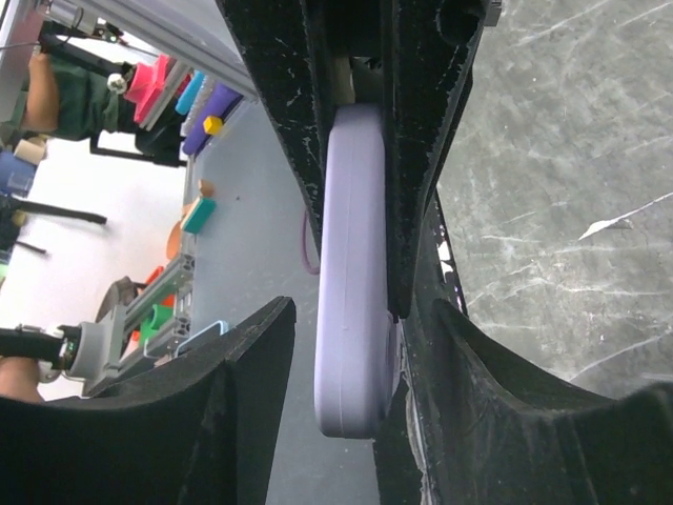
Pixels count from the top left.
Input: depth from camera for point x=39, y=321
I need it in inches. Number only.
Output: 87.7
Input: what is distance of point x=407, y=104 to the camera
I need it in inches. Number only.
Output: 3.5
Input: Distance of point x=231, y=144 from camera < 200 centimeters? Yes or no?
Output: yes
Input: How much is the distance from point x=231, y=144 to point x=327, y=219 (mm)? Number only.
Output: 806
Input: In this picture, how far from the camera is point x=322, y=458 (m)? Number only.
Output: 0.436
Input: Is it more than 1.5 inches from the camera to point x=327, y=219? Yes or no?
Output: yes
